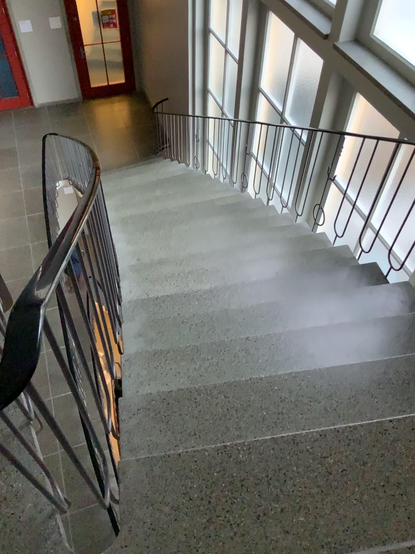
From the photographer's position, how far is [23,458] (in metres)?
1.08

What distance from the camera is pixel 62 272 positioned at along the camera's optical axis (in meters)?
1.04

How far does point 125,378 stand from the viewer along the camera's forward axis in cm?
200

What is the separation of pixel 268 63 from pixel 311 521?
4.34 m

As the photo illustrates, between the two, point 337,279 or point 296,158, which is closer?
point 337,279

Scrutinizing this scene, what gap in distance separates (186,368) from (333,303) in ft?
3.17

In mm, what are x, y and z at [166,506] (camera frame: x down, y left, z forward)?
(687, 118, 1341)

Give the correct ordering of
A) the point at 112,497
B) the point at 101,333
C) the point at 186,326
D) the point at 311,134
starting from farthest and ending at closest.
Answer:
the point at 311,134, the point at 186,326, the point at 101,333, the point at 112,497

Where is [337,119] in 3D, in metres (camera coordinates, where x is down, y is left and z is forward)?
(-1.24, -1.06, 3.73)

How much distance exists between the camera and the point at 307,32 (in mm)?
3648

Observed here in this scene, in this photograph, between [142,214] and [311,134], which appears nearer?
[311,134]

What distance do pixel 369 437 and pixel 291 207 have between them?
9.88ft

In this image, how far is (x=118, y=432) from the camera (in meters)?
1.63

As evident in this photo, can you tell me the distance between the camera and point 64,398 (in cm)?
99

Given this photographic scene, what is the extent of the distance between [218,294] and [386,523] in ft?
5.26

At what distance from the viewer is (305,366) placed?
2.01 metres

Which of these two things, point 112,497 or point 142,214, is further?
point 142,214

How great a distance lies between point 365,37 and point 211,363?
8.59ft

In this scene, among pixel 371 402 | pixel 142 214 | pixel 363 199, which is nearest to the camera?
pixel 371 402

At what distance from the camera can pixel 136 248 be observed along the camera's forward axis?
12.4ft

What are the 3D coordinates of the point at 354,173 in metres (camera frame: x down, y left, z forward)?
(-0.81, -1.23, 3.81)

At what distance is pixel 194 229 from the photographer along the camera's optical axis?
413 cm

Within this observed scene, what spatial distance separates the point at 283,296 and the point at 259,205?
86.8 inches
